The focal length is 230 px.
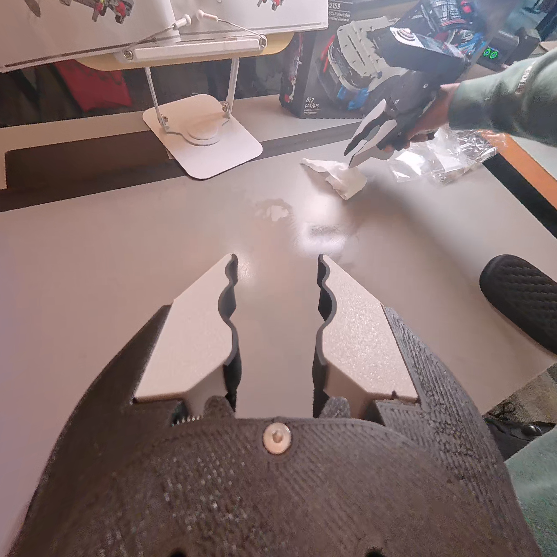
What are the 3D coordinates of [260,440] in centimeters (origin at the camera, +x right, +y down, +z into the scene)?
(-0.4, 3.5, 5.0)

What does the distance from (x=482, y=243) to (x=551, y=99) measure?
0.25 meters

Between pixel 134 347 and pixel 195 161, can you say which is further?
pixel 195 161

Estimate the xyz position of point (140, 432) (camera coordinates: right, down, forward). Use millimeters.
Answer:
(-32, 36, 54)

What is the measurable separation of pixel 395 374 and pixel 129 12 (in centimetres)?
45.0

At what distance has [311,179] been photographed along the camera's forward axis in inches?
18.85

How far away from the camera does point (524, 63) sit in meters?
0.30

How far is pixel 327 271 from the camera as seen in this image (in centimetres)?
11.8

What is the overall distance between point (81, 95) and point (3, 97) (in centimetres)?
52.7

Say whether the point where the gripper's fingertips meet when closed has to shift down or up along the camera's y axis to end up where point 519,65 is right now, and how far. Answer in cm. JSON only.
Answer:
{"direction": "up", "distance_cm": 25.8}

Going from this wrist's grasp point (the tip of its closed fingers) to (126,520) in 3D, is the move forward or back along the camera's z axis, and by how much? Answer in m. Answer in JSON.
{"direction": "back", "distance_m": 0.113}

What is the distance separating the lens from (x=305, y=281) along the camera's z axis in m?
0.39

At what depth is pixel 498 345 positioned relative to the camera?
0.38 m

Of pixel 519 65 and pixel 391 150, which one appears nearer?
pixel 519 65

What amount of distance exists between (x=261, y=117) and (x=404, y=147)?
1.050ft

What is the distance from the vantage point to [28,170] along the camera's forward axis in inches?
15.72

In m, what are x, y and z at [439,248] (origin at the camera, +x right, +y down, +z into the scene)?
(0.309, -0.058, 0.448)

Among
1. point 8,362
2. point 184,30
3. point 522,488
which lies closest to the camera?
point 522,488

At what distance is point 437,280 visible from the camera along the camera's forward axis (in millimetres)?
418

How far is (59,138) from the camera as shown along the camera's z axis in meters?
0.44

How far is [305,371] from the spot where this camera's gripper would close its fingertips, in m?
0.23

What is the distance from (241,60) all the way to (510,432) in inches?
101.30

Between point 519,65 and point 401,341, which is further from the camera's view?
point 519,65

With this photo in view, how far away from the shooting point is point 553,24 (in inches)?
98.37

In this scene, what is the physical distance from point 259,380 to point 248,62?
7.393 ft

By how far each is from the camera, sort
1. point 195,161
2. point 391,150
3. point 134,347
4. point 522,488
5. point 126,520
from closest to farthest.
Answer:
1. point 126,520
2. point 134,347
3. point 522,488
4. point 391,150
5. point 195,161

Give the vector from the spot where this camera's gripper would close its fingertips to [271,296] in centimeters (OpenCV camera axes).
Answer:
(-1.0, 4.2, 21.5)
